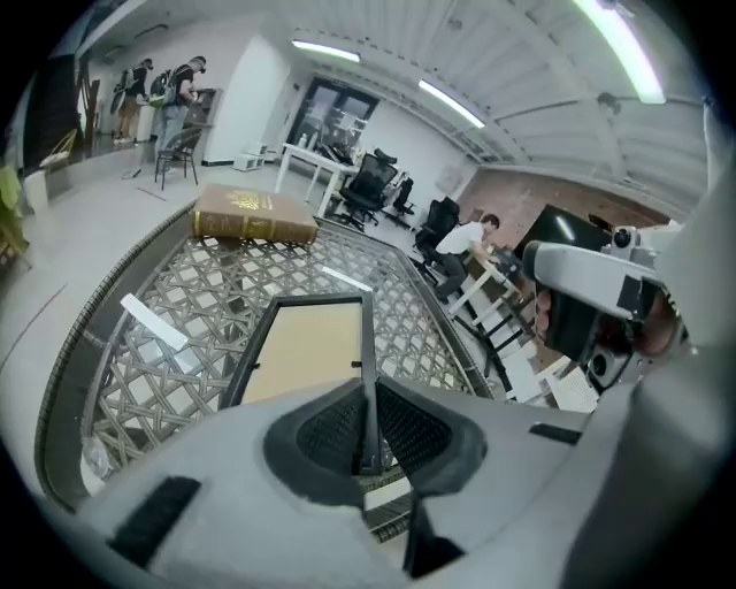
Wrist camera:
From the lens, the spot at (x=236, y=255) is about 0.24 m away.
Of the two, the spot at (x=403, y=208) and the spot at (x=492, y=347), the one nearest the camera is the spot at (x=492, y=347).
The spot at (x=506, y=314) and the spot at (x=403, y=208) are 3.64 m apart.
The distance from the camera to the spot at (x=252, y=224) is 0.25 m.
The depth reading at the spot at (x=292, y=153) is 1.23 m.
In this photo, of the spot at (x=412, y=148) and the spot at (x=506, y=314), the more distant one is the spot at (x=412, y=148).
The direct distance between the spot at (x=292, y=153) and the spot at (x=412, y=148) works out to 3.65 m.
